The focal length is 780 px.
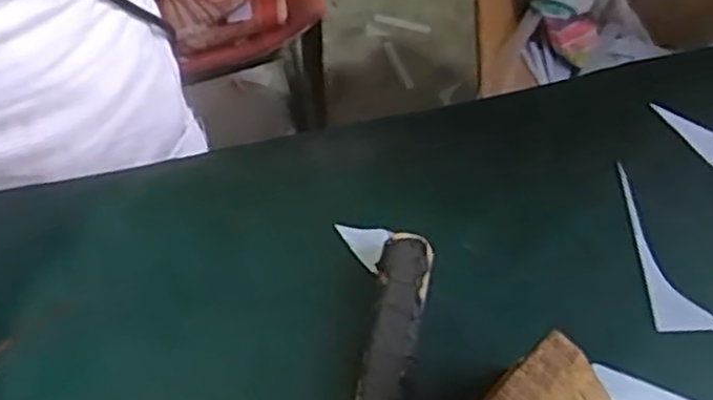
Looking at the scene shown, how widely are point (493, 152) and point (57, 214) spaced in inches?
8.20

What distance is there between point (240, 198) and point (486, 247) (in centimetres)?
11.5

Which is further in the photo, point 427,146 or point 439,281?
point 427,146

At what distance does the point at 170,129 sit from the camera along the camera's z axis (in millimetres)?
442

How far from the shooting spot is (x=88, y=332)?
1.088 ft

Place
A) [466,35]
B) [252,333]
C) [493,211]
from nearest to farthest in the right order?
[252,333] → [493,211] → [466,35]

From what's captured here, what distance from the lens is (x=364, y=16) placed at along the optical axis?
4.144 feet

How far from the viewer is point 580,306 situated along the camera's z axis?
351 millimetres

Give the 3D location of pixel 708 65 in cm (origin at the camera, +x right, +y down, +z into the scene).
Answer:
(18.8, -7.2, 42.0)

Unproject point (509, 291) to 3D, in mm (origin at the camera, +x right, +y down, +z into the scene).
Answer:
(67, 40, 350)

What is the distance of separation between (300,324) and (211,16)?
404 millimetres

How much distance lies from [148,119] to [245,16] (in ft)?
0.931

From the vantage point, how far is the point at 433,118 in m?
0.390

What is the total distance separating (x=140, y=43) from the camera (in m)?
0.395

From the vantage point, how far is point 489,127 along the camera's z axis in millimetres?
394

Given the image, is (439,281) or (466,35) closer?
(439,281)

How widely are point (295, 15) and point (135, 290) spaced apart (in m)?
0.415

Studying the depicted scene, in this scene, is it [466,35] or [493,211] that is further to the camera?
[466,35]

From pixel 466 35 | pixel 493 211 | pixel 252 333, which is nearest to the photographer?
pixel 252 333

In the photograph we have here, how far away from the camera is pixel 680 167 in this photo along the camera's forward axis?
385mm

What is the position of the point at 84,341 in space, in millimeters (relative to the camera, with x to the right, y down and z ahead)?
(-114, 59, 330)

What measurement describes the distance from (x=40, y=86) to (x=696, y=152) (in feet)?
1.025

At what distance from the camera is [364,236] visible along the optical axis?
359 millimetres
